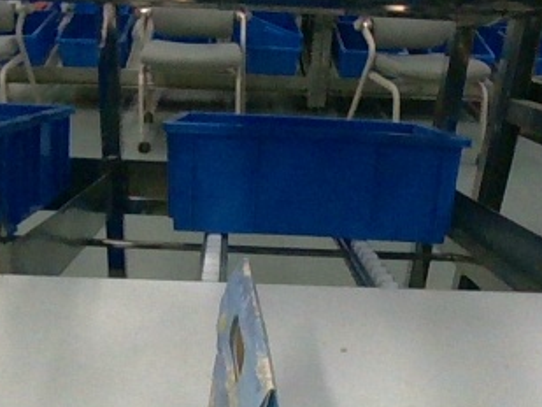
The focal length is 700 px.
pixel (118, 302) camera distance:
64.1cm
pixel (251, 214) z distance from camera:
112.3cm
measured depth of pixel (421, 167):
110.8cm
